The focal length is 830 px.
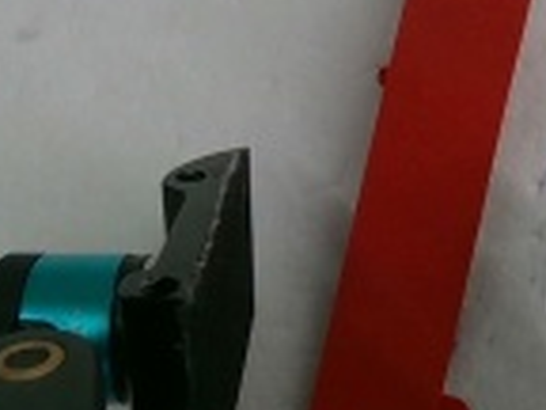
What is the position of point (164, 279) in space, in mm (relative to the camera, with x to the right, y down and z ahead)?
(-9, 6, 71)

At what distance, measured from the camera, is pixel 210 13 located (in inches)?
4.95

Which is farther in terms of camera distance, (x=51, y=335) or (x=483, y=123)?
(x=483, y=123)

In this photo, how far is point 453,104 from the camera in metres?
0.110

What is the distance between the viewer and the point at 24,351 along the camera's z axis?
0.220 ft

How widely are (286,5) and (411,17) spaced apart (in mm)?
21

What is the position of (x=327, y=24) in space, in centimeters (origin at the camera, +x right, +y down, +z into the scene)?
(0.8, -2.7, 12.3)

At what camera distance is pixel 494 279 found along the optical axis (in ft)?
0.367

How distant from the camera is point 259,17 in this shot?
0.125 metres

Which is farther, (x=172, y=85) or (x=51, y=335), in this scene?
(x=172, y=85)

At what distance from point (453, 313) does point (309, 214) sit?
0.025 meters

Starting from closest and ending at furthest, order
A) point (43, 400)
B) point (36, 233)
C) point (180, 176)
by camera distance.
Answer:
1. point (43, 400)
2. point (180, 176)
3. point (36, 233)

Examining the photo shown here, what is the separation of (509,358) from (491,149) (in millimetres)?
28

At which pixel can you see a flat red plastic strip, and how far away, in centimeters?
(437, 168), 10.8 centimeters

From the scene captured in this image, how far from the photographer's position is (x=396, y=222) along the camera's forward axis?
0.354 ft

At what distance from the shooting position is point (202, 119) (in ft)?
0.400

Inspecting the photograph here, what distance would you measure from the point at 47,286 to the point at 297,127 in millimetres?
54

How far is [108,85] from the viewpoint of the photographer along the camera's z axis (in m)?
0.125
